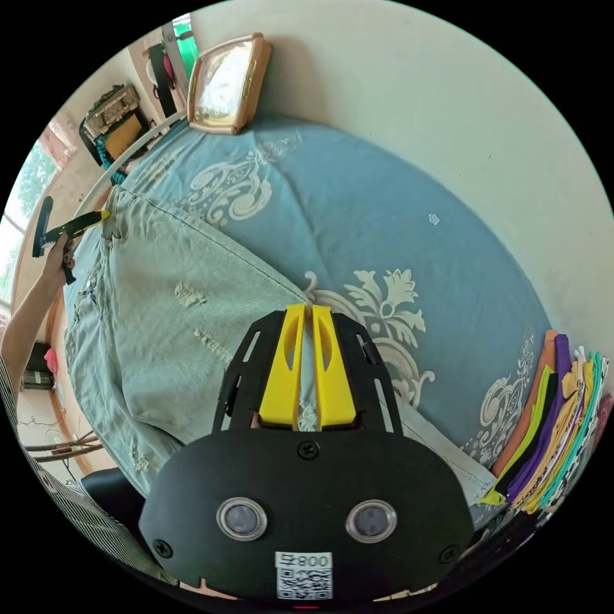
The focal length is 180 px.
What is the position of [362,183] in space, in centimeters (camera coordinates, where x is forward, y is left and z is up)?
(28.3, -10.3, 24.5)

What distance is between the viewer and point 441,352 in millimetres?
226

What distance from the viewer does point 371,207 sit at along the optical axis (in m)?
0.272

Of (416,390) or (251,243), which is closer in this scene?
(416,390)

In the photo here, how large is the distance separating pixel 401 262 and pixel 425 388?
0.196m

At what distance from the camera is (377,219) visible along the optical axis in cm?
26.7

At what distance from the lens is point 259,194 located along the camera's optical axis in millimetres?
288

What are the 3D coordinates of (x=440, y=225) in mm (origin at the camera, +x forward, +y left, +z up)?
(262, -249, 162)

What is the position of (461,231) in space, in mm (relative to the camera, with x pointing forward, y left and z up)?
(259, -305, 158)

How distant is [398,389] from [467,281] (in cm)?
22.7

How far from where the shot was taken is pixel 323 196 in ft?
0.916

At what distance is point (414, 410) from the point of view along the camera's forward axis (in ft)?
0.693

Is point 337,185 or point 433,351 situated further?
point 337,185

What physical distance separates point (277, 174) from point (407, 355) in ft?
1.306

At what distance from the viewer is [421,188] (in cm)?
28.0

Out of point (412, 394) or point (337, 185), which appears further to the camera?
point (337, 185)

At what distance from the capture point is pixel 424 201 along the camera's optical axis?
0.273m

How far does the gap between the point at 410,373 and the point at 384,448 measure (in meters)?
0.221

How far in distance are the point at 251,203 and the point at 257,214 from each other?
3.5cm

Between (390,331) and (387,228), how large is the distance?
0.170 metres

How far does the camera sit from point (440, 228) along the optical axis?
10.28 inches
